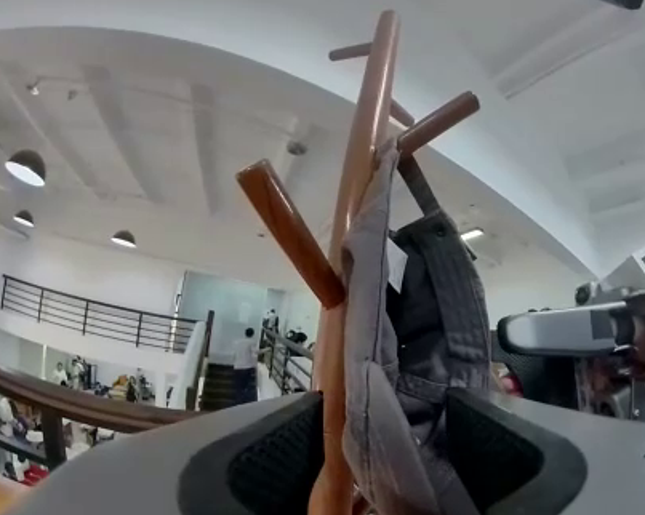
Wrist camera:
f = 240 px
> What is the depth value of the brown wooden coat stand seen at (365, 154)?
roughly 16 cm
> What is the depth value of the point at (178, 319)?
roughly 547 cm
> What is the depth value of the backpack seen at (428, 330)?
roughly 14 cm
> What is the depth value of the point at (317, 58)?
roughly 92 cm
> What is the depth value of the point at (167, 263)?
roughly 582 cm
